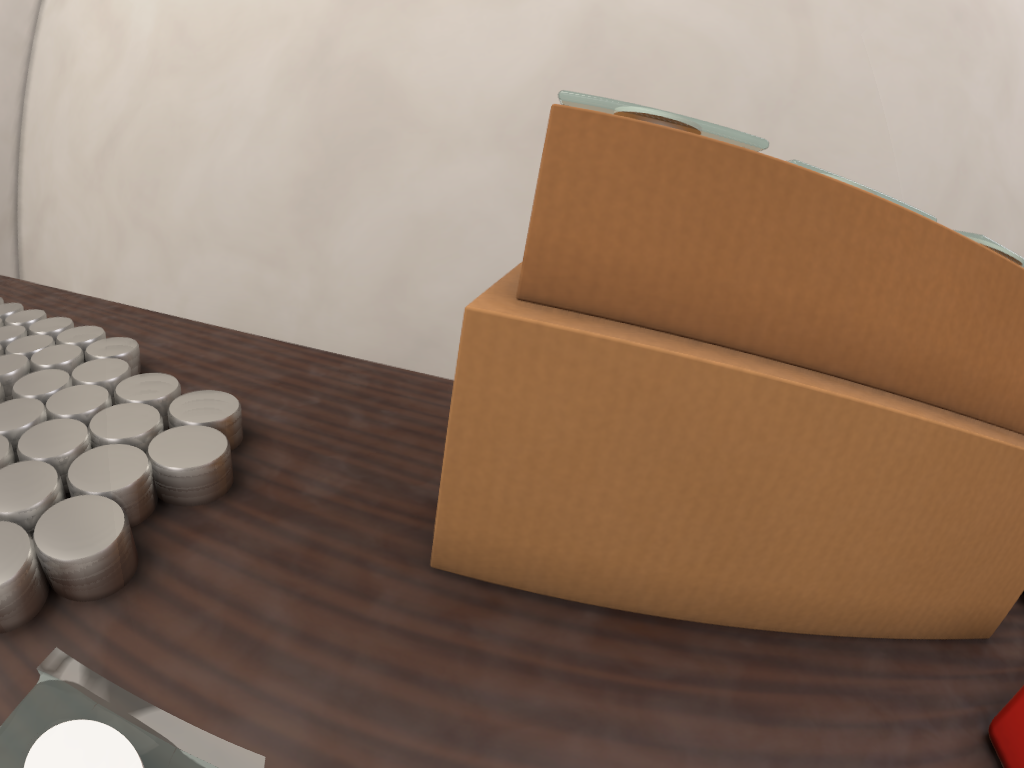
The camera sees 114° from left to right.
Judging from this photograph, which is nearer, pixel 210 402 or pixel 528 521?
pixel 528 521

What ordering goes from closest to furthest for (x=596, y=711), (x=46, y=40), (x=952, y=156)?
(x=596, y=711) → (x=952, y=156) → (x=46, y=40)

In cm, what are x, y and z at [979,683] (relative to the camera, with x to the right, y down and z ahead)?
(35.5, 22.7, 22.8)

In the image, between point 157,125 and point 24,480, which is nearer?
point 24,480

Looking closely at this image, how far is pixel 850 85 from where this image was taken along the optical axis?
2.508ft

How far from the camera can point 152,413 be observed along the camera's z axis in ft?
1.140

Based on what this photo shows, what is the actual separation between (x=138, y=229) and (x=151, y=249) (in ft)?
0.260

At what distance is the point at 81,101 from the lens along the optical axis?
101.1cm

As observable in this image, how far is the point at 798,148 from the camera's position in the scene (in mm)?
836

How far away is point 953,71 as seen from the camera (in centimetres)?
68.6

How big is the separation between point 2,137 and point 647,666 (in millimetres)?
2217

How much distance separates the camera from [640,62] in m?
0.835

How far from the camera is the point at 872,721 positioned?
215 mm

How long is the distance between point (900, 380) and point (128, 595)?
0.478 metres

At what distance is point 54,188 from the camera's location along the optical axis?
112.3 centimetres

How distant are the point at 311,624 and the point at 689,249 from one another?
0.288 metres

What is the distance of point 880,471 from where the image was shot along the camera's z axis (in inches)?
9.56

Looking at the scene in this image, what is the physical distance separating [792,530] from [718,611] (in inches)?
2.88

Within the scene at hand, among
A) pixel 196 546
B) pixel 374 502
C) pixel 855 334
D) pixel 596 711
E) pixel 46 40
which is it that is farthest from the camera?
pixel 46 40

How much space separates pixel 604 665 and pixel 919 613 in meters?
0.249

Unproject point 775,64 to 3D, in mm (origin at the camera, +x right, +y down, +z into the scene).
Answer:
(516, -625, 785)

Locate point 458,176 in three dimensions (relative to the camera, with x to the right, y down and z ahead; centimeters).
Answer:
(-10.6, -41.3, 96.9)

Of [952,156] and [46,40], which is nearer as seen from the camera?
[952,156]
